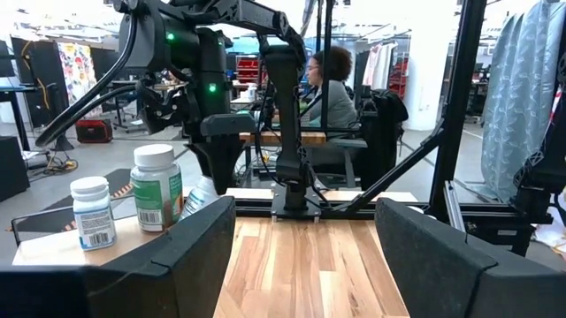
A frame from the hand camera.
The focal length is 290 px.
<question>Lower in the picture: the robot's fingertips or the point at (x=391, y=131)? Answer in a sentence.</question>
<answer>In the picture, the robot's fingertips appear lower than the point at (x=391, y=131).</answer>
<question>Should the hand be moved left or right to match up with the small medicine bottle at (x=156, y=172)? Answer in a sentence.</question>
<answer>Aligning the TCP with the small medicine bottle at (x=156, y=172) requires a shift to the left.</answer>
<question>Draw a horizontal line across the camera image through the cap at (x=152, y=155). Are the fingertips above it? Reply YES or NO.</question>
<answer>NO.</answer>
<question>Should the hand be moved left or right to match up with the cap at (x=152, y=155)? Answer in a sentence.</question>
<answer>Aligning the TCP with the cap at (x=152, y=155) requires a shift to the left.</answer>
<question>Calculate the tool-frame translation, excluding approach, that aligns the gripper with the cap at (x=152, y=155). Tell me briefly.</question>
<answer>Shift 18.5 centimeters left and 6.5 centimeters down.</answer>
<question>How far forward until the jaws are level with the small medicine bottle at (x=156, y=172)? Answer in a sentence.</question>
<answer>To be level with the small medicine bottle at (x=156, y=172), the gripper must still advance 25.5 centimeters.</answer>
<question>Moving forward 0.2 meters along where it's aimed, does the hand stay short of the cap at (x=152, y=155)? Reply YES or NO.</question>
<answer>YES</answer>
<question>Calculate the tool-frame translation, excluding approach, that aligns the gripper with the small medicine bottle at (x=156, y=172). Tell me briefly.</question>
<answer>It's 18.3 centimeters left and 8.9 centimeters down.</answer>
